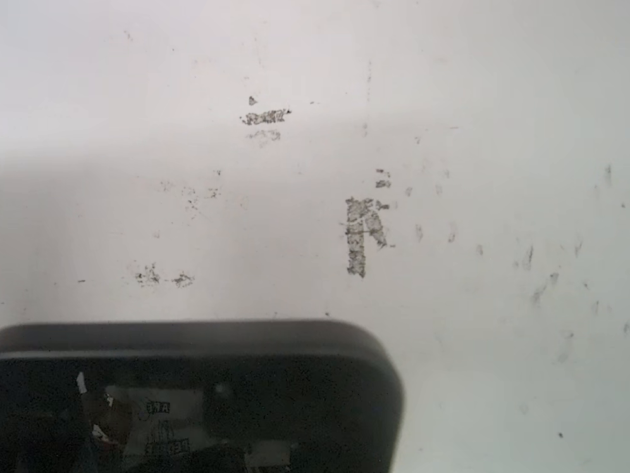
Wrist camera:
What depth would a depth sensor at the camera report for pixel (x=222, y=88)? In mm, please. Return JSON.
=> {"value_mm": 280}
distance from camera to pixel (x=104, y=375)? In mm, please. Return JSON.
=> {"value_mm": 57}
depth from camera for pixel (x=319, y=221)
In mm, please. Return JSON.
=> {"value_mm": 255}
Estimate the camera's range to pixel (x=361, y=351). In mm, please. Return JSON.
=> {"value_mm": 64}
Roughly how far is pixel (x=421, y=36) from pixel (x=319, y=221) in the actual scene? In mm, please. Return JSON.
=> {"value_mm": 148}
